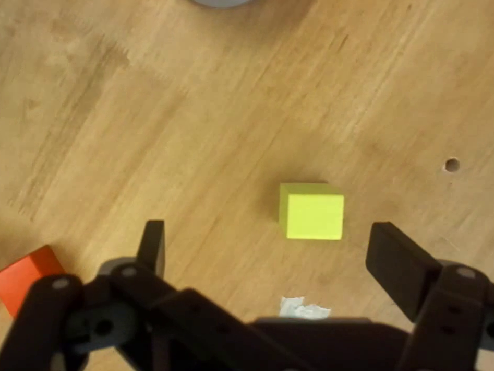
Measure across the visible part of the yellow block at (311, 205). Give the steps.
Actual span ~ 3.8 cm
Opposite edges: (311, 239), (312, 182)
Span in the image = sqrt((312 - 311)**2 + (239 - 182)**2) = 57 px
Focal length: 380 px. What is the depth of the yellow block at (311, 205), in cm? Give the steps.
Distance = focal length * actual span / span in the image = 380 * 3.8 / 57 = 25.3 cm
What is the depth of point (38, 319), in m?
0.093
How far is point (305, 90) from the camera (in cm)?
25.7
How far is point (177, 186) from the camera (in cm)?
26.5
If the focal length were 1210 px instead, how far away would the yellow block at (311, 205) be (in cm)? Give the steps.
Distance = focal length * actual span / span in the image = 1210 * 3.8 / 57 = 80.7 cm
